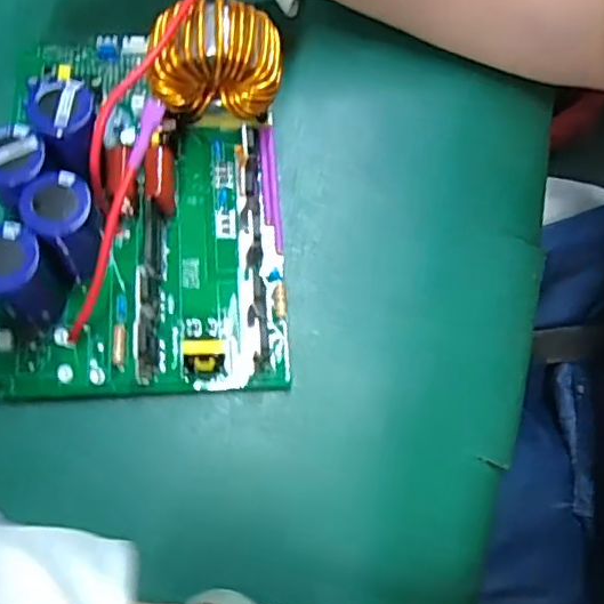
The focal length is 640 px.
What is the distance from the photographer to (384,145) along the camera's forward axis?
0.364 meters

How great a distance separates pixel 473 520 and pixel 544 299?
19.7 centimetres

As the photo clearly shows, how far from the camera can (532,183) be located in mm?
369

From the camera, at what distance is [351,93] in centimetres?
36.9

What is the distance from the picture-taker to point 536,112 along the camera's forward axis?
15.41 inches

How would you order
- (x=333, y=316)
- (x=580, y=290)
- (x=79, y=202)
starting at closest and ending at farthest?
(x=79, y=202) < (x=333, y=316) < (x=580, y=290)

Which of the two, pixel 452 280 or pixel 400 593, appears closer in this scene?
pixel 400 593

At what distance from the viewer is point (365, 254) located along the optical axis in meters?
0.339

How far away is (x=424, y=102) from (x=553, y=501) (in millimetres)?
250

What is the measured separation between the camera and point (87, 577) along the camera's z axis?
0.180 meters

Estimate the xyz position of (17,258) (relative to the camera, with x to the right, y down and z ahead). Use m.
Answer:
(-0.115, -0.018, 0.252)

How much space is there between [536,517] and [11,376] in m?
0.305

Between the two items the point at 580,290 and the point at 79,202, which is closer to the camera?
the point at 79,202

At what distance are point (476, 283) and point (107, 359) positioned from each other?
0.194 meters

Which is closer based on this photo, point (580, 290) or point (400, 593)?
point (400, 593)

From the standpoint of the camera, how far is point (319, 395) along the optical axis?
30.3 centimetres

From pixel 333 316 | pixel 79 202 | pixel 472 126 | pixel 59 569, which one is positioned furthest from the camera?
pixel 472 126

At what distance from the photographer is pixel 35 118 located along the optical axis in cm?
27.2

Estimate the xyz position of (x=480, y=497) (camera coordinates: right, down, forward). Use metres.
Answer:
(0.084, 0.092, 0.304)

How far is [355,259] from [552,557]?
0.213m

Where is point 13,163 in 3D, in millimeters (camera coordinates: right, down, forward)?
(-122, -59, 264)

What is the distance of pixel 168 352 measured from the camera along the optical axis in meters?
0.297

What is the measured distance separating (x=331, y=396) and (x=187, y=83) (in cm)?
16.4
